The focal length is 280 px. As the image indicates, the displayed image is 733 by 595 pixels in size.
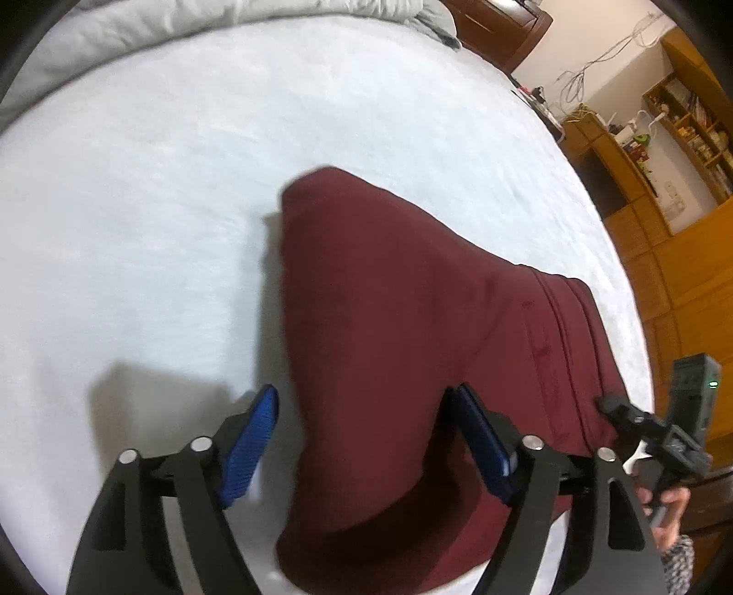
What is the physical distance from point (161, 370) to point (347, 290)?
102 millimetres

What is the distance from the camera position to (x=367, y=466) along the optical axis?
0.291 feet

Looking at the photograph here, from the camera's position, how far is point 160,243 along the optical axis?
130mm

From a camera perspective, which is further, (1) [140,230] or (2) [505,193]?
(2) [505,193]

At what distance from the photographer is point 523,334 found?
0.549ft

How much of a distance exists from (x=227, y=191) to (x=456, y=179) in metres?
0.241

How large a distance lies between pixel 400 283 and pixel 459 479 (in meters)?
0.093

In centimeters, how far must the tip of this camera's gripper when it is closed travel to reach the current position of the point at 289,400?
4.2

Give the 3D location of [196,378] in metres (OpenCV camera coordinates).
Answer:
(-0.085, 0.034, 0.118)

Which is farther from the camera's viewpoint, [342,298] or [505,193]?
[505,193]

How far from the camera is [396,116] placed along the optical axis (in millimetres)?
293

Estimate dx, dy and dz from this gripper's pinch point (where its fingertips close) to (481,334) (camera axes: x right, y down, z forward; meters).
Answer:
(0.064, -0.021, 0.017)

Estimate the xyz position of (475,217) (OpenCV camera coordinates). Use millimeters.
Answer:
(113, -96, 265)

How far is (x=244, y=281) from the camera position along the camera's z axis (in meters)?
0.147

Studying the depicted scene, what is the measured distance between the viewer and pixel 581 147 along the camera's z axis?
122.0 centimetres

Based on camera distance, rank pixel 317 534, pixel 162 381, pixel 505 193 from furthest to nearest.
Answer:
pixel 505 193 > pixel 162 381 > pixel 317 534

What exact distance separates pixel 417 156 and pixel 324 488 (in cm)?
30.5

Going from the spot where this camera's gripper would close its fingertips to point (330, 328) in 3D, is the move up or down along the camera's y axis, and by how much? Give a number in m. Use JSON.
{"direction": "up", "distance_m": 0.028}

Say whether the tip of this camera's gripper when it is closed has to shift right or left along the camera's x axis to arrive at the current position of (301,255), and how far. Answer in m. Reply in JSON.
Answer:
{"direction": "left", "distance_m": 0.029}

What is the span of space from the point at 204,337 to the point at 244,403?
40 mm

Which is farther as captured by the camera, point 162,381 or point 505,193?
point 505,193

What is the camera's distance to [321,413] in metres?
0.095

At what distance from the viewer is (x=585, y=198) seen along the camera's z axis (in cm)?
59.2

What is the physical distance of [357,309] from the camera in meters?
0.109

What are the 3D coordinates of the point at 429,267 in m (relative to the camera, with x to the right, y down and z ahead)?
(0.032, -0.021, 0.138)

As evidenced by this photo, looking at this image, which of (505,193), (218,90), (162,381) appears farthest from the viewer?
(505,193)

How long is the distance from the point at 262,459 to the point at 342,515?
2.28 inches
